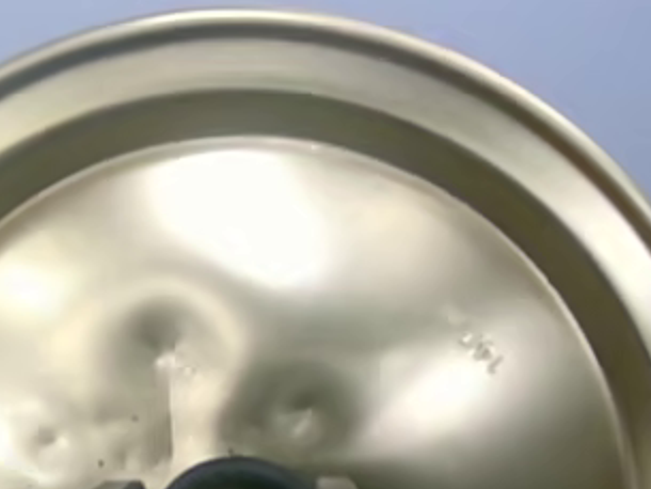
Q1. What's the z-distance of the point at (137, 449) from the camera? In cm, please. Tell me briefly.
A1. The depth of the point at (137, 449) is 14.2 cm.

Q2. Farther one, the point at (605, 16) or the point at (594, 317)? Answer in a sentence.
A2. Measured from the camera, the farther of the point at (605, 16) and the point at (594, 317) is the point at (605, 16).

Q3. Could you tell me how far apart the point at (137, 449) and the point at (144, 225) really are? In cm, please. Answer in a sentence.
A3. Going straight from the point at (137, 449) to the point at (144, 225) covers 3.9 cm.

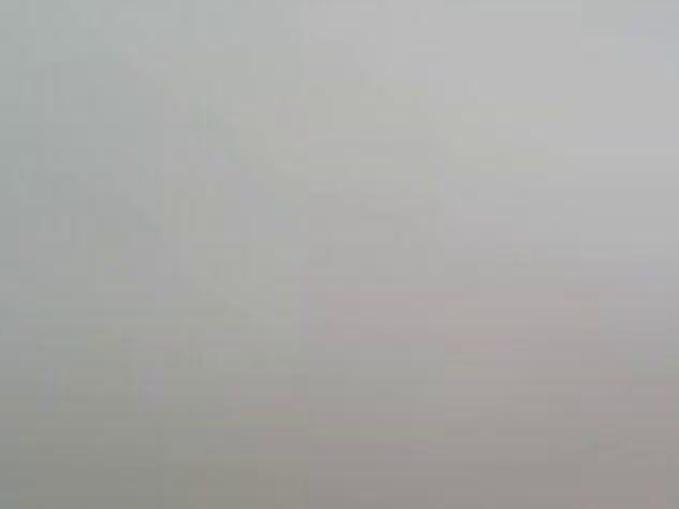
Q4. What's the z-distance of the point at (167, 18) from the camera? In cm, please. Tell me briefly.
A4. The depth of the point at (167, 18) is 45.9 cm.

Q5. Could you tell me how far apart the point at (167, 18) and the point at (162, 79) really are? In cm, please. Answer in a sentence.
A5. Going straight from the point at (167, 18) to the point at (162, 79) covers 3.1 cm.

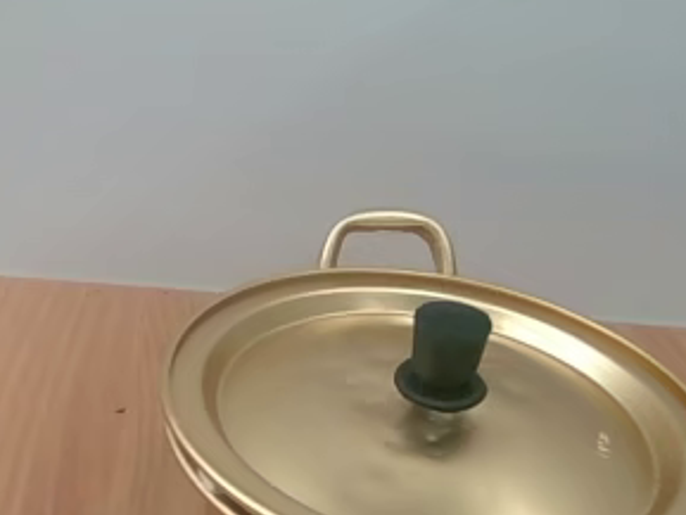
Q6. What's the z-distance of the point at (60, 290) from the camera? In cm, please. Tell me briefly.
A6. The depth of the point at (60, 290) is 47.6 cm.

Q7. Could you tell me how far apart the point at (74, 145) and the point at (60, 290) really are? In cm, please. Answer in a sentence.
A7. Going straight from the point at (74, 145) to the point at (60, 290) covers 7.7 cm.

